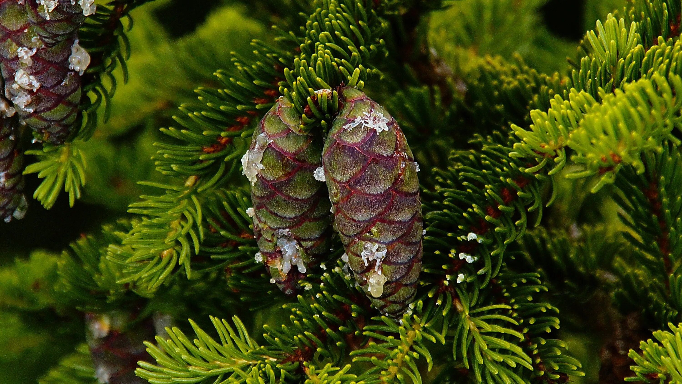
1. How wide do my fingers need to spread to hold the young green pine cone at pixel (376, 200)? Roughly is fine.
2 centimeters.
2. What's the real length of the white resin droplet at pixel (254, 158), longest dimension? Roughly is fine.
1 centimeter.
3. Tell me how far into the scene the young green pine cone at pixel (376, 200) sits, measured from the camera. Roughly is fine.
19 centimeters.
